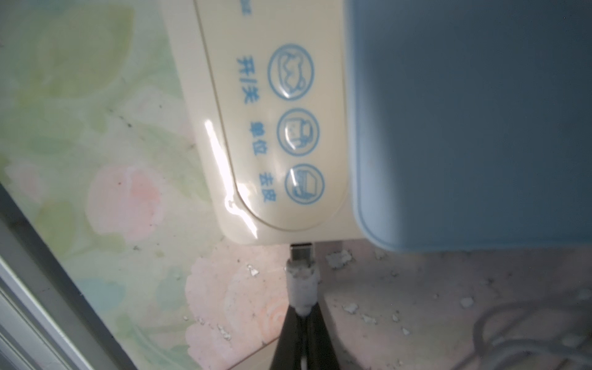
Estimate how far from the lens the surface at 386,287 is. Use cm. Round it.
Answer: 10 cm.
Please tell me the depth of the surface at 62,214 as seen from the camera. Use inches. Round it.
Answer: 4 in.
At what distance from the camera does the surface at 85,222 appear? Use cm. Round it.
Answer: 10 cm.
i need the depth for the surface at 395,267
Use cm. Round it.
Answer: 10 cm.
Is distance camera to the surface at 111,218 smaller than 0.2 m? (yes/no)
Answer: Yes.
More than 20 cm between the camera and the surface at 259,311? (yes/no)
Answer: No.
